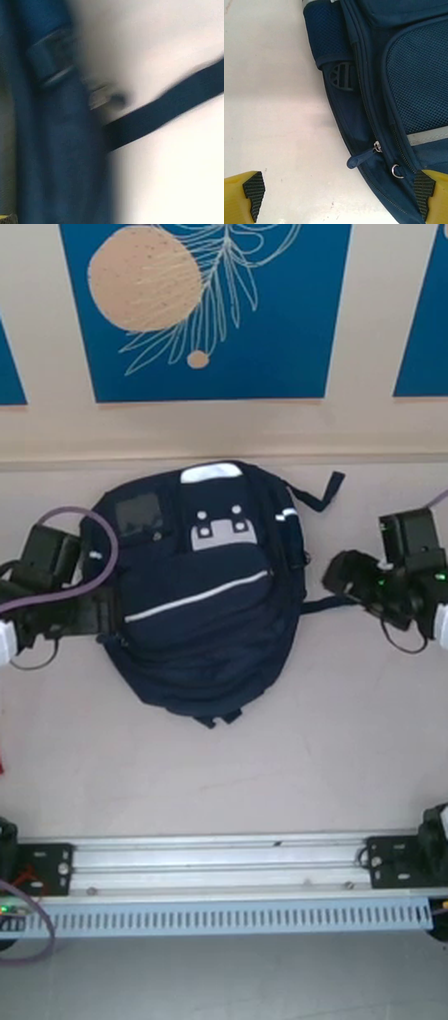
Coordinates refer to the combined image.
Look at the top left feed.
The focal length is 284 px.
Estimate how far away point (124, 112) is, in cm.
25.2
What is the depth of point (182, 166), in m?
0.23
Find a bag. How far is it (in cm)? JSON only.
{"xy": [45, 173], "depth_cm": 19.0}
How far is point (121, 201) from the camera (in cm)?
25.1
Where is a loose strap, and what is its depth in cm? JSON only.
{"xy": [188, 98], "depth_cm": 22.8}
